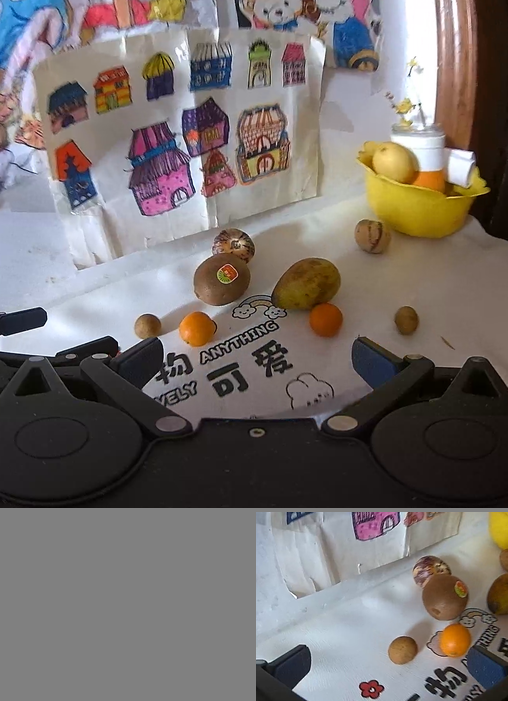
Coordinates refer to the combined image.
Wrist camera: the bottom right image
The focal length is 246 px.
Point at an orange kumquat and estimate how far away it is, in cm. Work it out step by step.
Location: (455, 640)
Edge pixels: (444, 654), (465, 627)
Apparent size = sqrt((465 - 444)**2 + (654 - 627)**2) = 34 px
Actual size ~ 3.6 cm
Depth = focal length * actual size / apparent size = 246 * 3.6 / 34 = 26.0 cm
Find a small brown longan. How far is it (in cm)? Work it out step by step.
Location: (402, 649)
Edge pixels: (389, 657), (416, 642)
Apparent size = sqrt((416 - 389)**2 + (657 - 642)**2) = 31 px
Actual size ~ 3.0 cm
Depth = focal length * actual size / apparent size = 246 * 3.0 / 31 = 23.8 cm
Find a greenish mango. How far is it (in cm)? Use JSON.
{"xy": [506, 593], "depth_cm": 29.1}
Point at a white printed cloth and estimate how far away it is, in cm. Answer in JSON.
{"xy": [334, 633], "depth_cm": 26.6}
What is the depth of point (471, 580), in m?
0.39
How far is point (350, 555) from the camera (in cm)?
28.3
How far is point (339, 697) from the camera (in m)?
0.20
